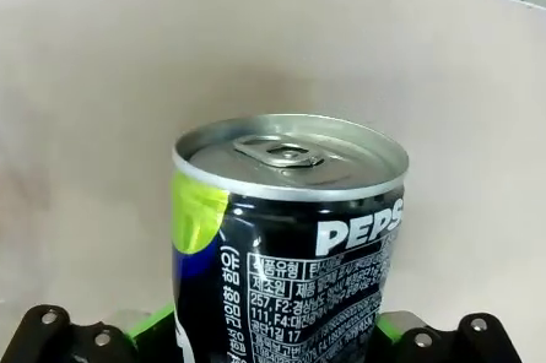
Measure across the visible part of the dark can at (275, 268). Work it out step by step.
True span: about 4.7 cm
Edges: (175, 265), (387, 273)
Span in the image = sqrt((387 - 175)^2 + (273 - 265)^2) = 212 px
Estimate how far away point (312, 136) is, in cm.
10.8
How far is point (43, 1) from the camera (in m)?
0.13
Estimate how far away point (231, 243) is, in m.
0.08
